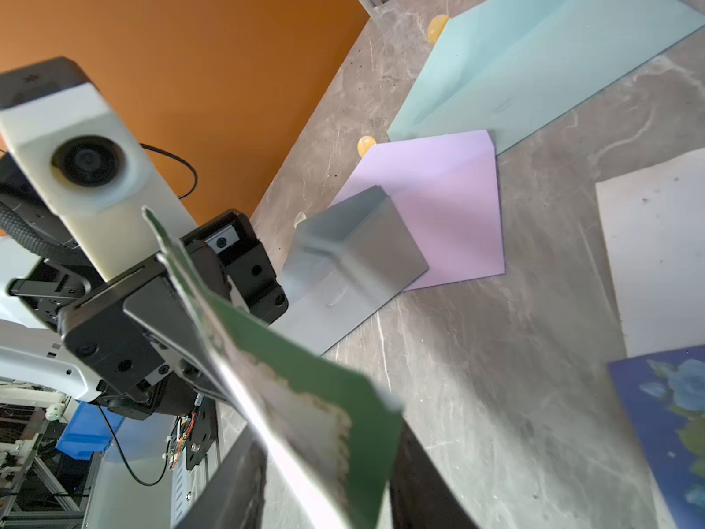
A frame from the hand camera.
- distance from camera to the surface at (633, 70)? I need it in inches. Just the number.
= 8.5
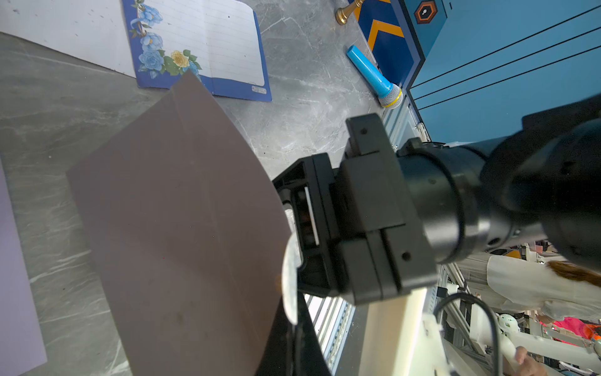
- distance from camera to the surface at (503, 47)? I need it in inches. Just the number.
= 18.3
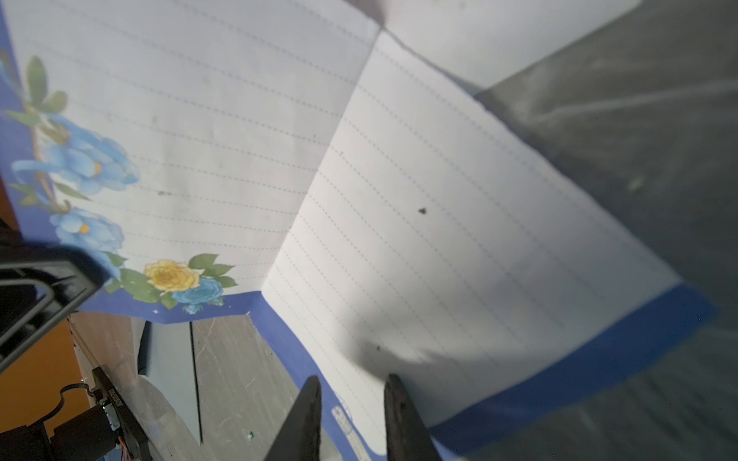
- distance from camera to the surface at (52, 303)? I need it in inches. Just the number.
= 3.8
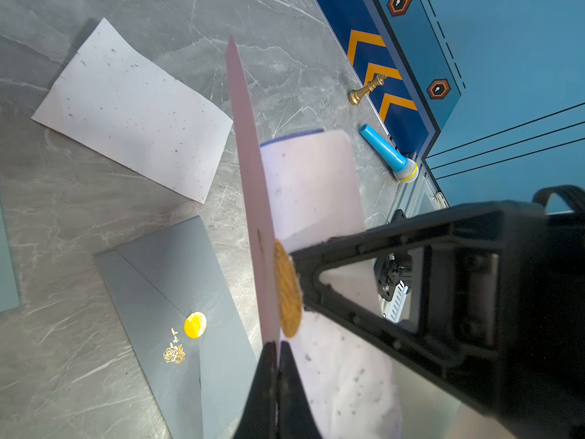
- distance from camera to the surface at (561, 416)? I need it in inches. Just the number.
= 2.7
